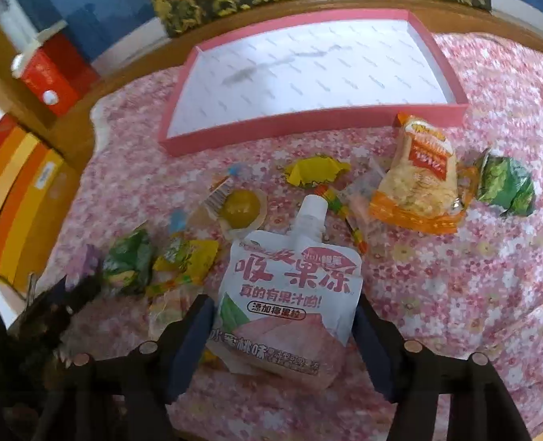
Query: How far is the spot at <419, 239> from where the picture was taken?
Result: Its depth is about 0.144 metres.
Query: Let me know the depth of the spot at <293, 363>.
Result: It's 0.087 metres away.
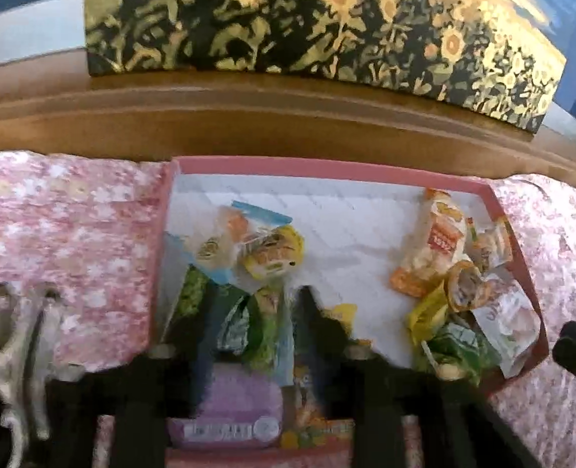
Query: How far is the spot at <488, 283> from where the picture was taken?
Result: Its depth is about 0.192 metres.
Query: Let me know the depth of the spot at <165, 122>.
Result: It's 0.169 metres away.
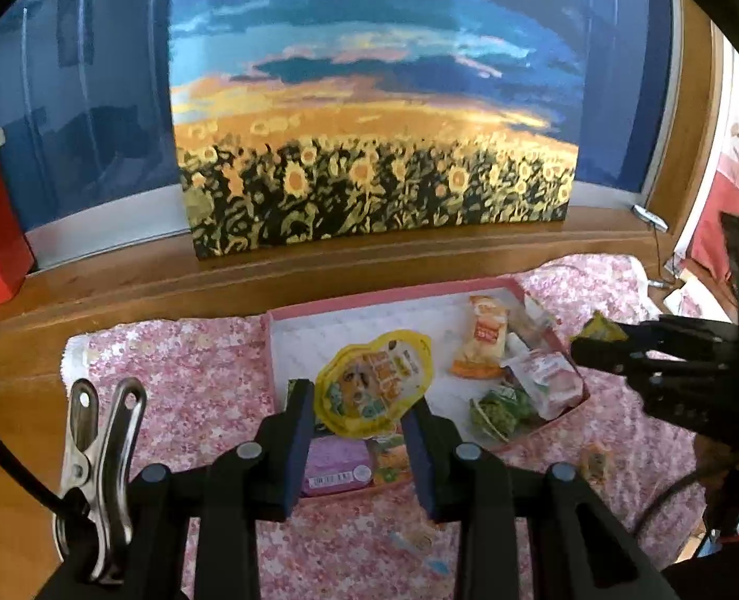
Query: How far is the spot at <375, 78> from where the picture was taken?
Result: Its depth is about 0.239 metres.
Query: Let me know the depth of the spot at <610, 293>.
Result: It's 0.395 metres away.
